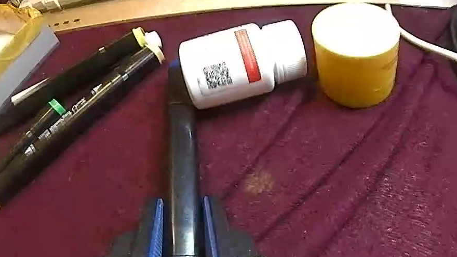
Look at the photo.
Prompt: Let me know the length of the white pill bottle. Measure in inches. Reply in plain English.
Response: Looks like 2.2 inches.

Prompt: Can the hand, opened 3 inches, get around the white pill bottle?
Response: yes

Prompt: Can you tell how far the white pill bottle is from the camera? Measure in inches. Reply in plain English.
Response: 5.5 inches or so.

